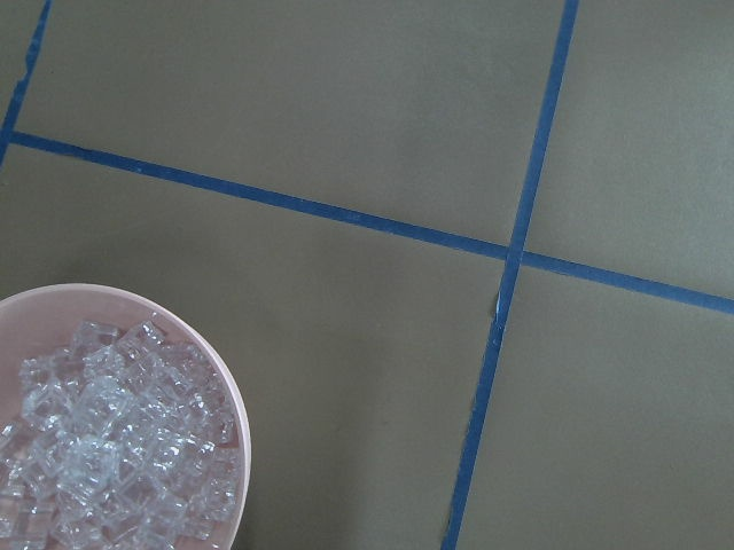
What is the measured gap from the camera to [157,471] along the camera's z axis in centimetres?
33.5

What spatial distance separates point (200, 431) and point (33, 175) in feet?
0.794

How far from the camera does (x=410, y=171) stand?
0.397m

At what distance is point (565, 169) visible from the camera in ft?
1.289

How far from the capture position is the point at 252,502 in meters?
0.372

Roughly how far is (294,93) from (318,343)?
192mm

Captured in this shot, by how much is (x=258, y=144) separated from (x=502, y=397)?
0.851 ft

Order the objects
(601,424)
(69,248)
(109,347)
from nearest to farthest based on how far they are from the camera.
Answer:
(109,347)
(601,424)
(69,248)

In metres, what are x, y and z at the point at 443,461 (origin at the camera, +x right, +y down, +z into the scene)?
(0.052, 0.132, 0.371)

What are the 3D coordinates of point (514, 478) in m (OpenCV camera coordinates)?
(0.101, 0.143, 0.368)

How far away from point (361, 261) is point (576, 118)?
0.193m

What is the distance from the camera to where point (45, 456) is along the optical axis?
33.7 centimetres

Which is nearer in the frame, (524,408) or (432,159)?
(524,408)

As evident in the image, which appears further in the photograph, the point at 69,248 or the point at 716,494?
the point at 69,248

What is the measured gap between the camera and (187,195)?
0.402 m

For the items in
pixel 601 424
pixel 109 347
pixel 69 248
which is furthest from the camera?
pixel 69 248

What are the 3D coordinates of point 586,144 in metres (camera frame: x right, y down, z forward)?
(0.162, -0.096, 0.394)

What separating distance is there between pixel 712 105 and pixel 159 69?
0.422m

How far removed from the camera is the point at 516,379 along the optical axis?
14.80 inches

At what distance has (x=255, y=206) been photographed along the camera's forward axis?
39.9 centimetres

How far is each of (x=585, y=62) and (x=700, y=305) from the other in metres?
0.198

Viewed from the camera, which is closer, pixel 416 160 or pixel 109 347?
pixel 109 347

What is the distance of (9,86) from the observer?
418mm
